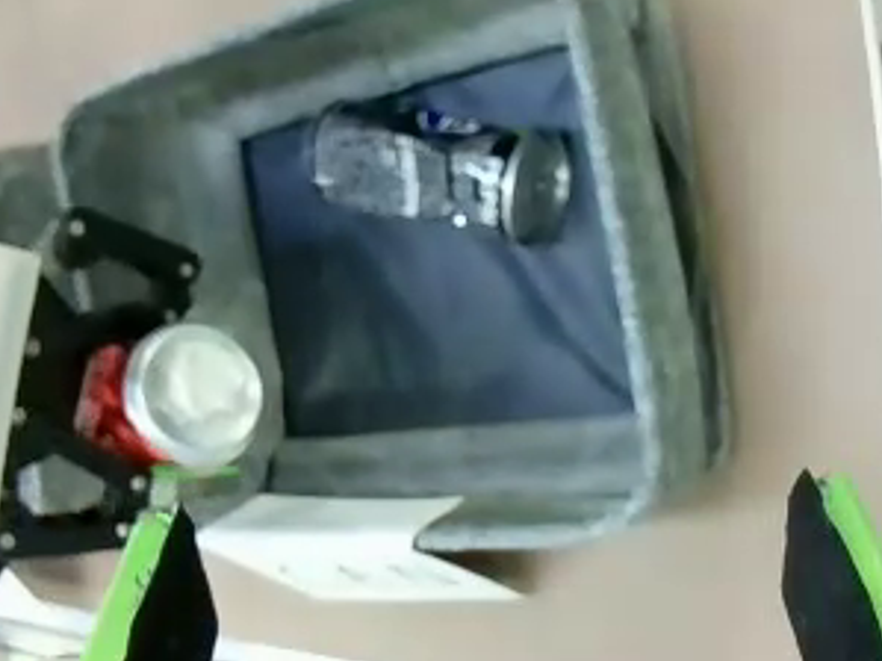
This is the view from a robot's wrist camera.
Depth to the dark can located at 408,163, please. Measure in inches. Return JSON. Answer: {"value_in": 18.3}
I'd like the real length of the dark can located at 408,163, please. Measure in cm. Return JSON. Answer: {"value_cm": 11.8}
